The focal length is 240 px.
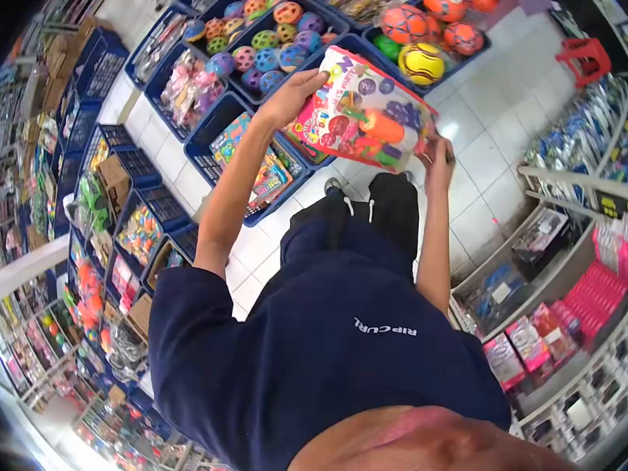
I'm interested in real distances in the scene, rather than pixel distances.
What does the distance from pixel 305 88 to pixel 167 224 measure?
1.394 m

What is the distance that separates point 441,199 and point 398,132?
0.152 metres

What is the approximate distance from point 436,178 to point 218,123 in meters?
1.172

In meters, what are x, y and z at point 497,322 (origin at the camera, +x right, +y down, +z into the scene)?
(0.973, 0.470, 0.953)

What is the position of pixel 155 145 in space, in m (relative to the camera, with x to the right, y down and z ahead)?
(-1.238, -0.691, 1.484)

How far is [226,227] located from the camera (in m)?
0.370

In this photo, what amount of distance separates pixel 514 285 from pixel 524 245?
0.226 metres

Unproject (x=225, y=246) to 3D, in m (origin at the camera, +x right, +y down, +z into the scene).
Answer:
(-0.146, 0.018, 0.379)

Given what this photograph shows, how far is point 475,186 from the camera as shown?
1.197 metres

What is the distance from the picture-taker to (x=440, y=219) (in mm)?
410

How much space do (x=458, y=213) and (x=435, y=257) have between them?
3.630 feet

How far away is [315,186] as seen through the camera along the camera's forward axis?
1453 mm

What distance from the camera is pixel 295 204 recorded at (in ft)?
4.748

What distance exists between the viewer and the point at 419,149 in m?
0.448

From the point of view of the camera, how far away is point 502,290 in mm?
972

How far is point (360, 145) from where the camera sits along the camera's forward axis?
0.406 meters

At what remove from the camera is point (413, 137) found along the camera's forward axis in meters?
0.392

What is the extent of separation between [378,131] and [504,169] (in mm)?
1249
